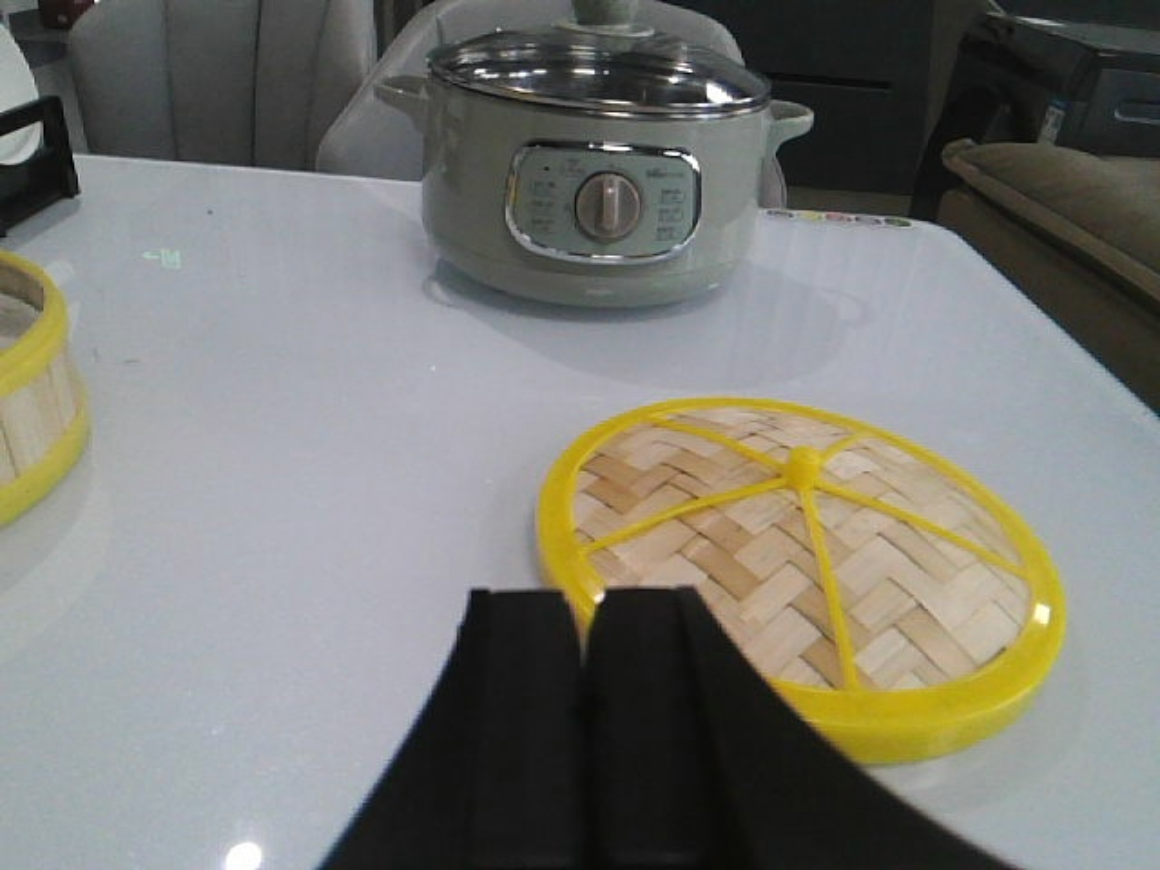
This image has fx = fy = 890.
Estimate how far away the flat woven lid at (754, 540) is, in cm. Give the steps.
Real size ~ 21.7 cm
Edge pixels: (564, 452), (1045, 676)
Apparent size = sqrt((1045 - 564)**2 + (676 - 452)**2) = 531 px
Distance from the camera = focal length * real size / apparent size = 890 * 21.7 / 531 = 36.4 cm
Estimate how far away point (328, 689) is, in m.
0.315
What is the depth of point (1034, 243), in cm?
136.3
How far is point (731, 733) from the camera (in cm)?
8.4
